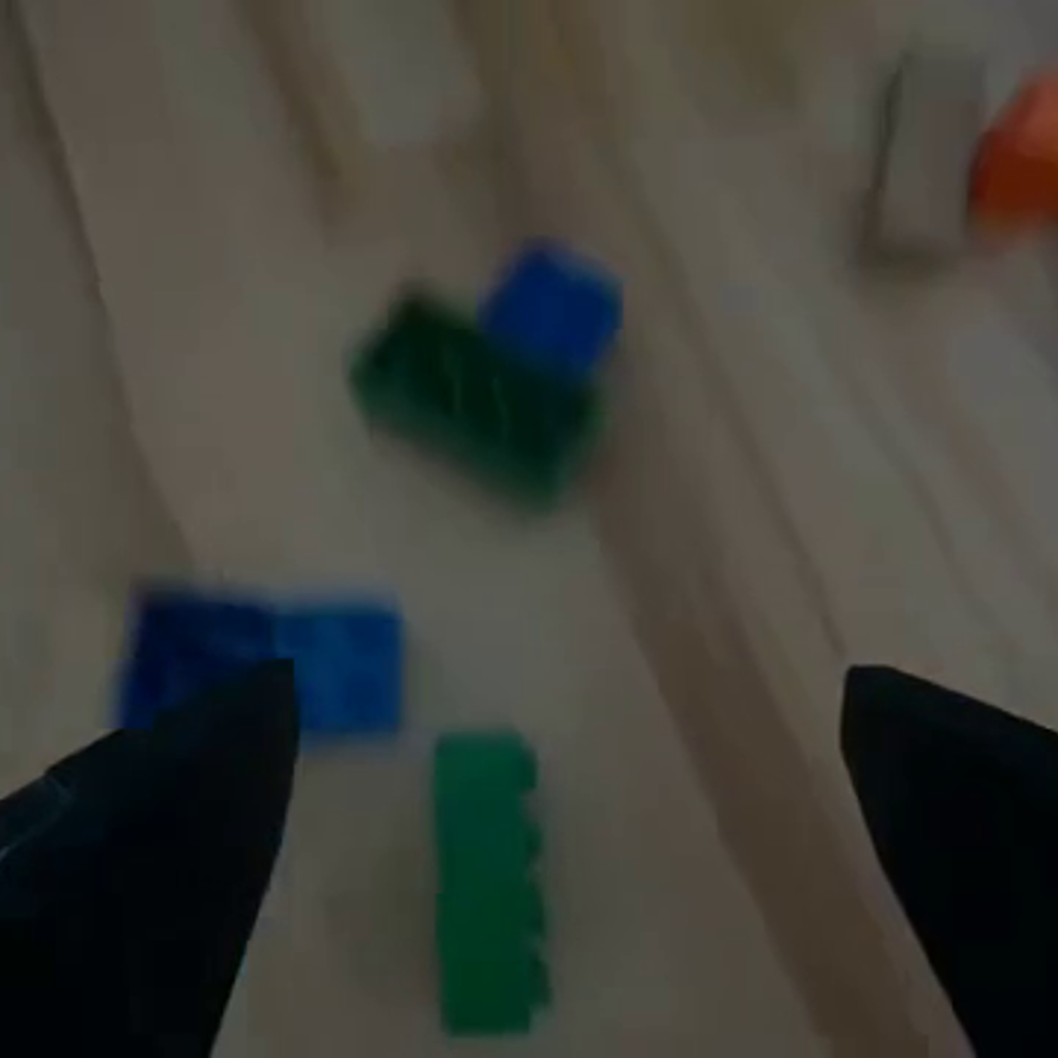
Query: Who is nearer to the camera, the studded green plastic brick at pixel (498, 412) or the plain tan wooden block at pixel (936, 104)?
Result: the studded green plastic brick
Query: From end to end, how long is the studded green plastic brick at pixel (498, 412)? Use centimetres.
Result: 6.4 cm
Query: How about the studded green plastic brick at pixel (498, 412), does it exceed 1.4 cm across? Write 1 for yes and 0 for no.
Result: 1
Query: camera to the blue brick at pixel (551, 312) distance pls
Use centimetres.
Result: 26.5 cm
